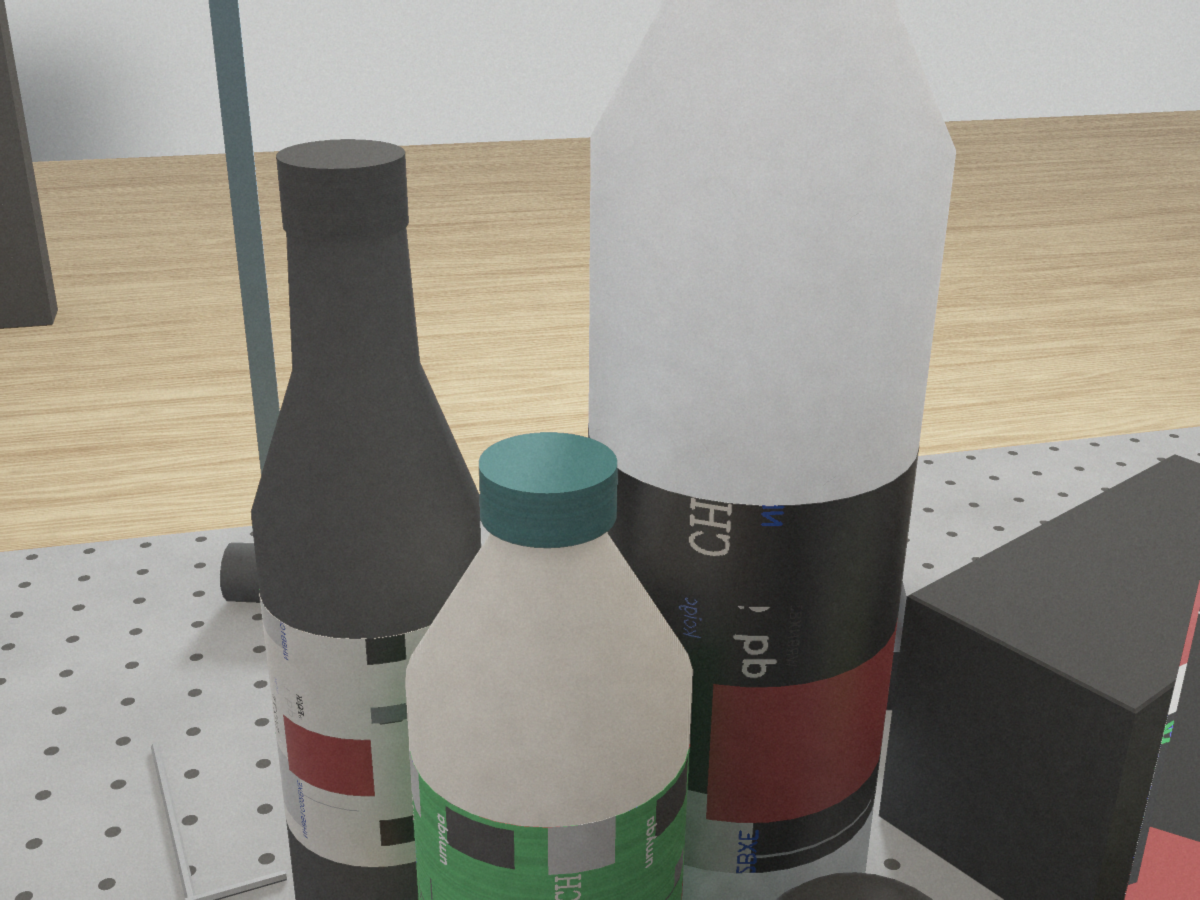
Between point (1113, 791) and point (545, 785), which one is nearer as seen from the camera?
point (545, 785)

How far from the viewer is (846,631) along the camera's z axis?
343 mm

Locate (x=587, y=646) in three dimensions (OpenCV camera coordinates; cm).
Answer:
(-0.3, 4.2, 28.5)

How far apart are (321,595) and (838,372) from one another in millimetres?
138

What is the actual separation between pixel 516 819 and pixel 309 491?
0.315 feet

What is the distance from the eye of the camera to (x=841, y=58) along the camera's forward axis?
0.289m

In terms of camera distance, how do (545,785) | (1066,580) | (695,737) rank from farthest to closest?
(1066,580), (695,737), (545,785)

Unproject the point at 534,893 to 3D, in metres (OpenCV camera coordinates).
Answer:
(-0.015, 0.099, 0.298)

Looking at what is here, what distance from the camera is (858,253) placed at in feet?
0.972

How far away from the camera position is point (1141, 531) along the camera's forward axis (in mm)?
449

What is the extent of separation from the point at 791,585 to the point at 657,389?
0.060 metres

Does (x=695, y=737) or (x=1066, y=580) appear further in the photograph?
(x=1066, y=580)

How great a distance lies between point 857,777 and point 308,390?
0.183 metres

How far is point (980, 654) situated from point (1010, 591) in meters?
0.029

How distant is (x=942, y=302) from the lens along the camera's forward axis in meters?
3.305

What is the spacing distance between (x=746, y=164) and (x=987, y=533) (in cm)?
38.5

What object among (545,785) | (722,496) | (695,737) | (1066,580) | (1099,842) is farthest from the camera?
(1066,580)

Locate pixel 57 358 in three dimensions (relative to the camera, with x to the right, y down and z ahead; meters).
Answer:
(-1.180, -0.199, 2.911)

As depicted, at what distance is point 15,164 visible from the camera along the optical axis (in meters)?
2.926

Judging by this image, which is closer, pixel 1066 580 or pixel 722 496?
pixel 722 496

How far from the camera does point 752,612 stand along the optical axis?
33.3 cm

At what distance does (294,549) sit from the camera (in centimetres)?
33.1

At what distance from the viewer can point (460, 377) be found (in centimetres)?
283.8
